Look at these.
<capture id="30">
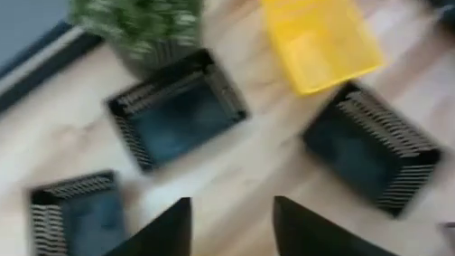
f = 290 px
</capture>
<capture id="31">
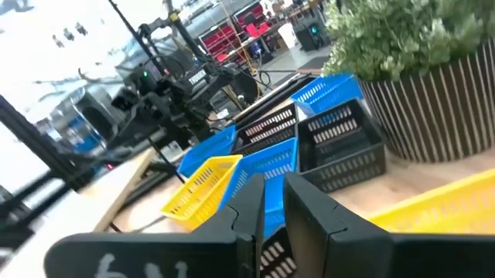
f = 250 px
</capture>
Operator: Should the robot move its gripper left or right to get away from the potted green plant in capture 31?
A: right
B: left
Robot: B
